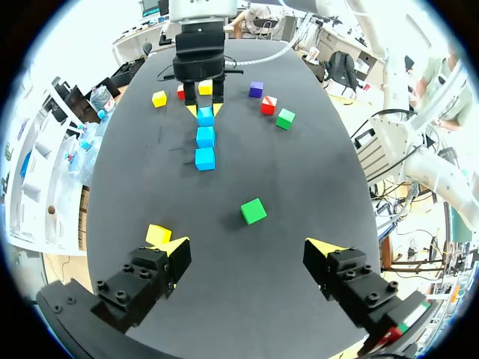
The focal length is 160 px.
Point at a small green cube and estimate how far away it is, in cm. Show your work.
Location: (253, 212)
Opposite edges: (244, 215), (263, 206)
Size in pixels = √((263 - 244)² + (215 - 206)²) = 21 px
Physical size ≈ 3.1 cm
Depth = focal length · physical size / size in pixels = 160 · 3.1 / 21 = 23.6 cm
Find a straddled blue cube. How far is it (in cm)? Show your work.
Location: (205, 155)
Opposite edges: (203, 148), (206, 170)
Size in pixels = √((206 - 203)² + (170 - 148)²) = 22 px
Physical size ≈ 3.9 cm
Depth = focal length · physical size / size in pixels = 160 · 3.9 / 22 = 28.4 cm
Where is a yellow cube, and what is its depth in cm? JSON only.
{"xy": [160, 99], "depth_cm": 31.7}
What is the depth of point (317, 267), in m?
0.080
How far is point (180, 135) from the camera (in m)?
0.306
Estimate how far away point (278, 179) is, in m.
0.282
